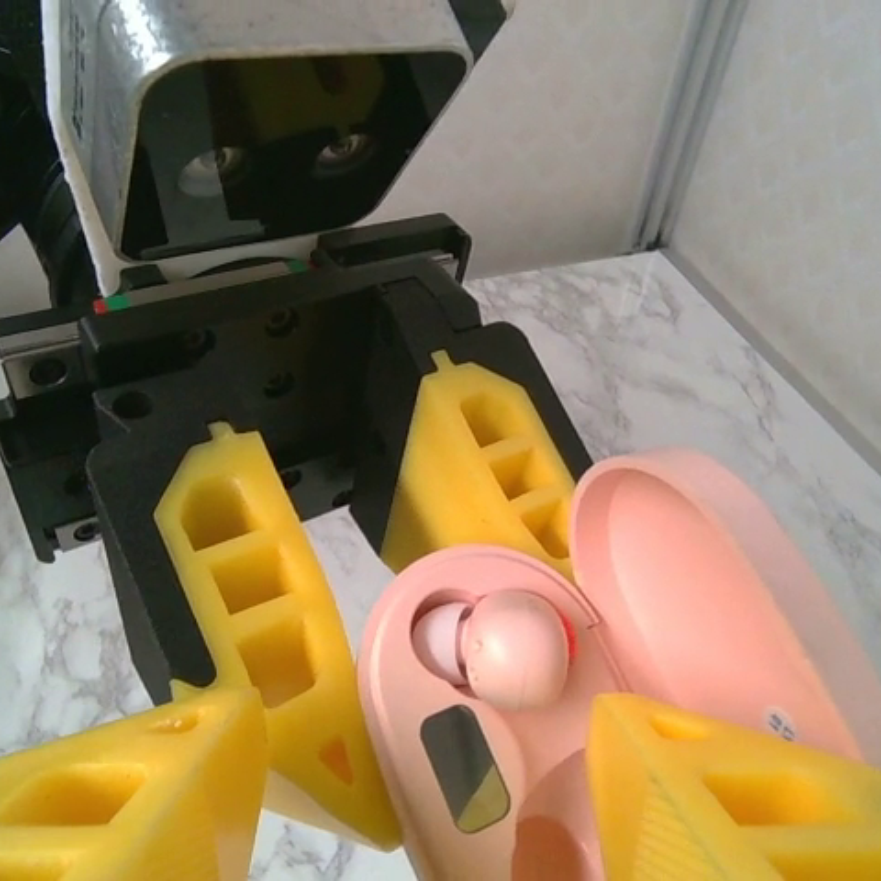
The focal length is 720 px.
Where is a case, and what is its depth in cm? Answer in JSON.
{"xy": [459, 753], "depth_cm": 10.0}
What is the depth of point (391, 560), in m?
0.166
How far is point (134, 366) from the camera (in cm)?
12.3
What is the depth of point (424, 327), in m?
0.139
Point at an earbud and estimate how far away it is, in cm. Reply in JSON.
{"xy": [516, 646], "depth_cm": 10.2}
